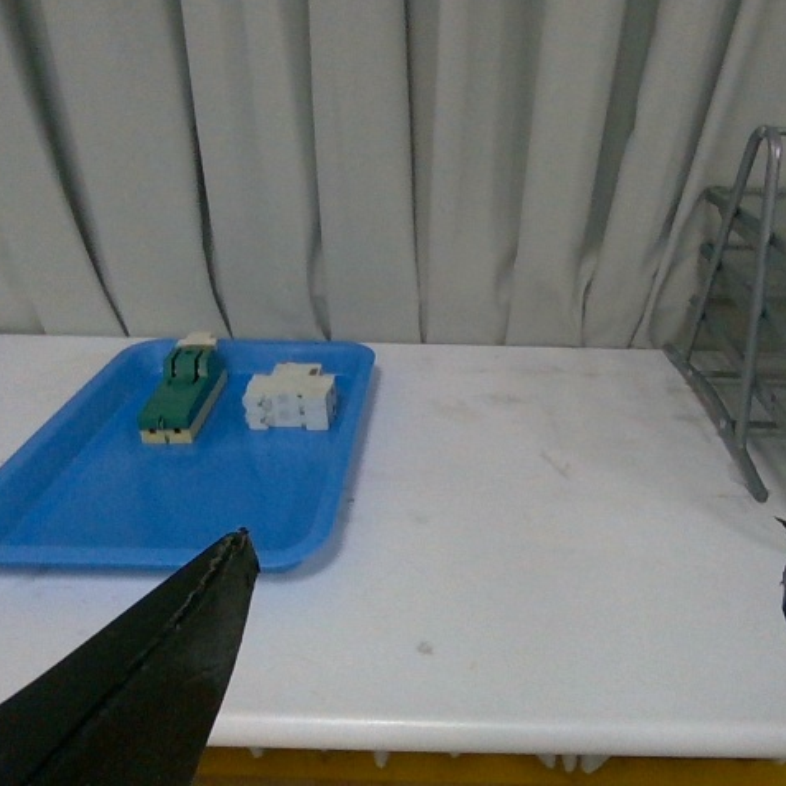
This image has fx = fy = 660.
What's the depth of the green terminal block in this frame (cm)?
59.4
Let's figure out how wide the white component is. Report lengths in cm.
8.2
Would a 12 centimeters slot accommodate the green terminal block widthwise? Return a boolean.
true
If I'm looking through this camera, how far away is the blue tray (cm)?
52.3
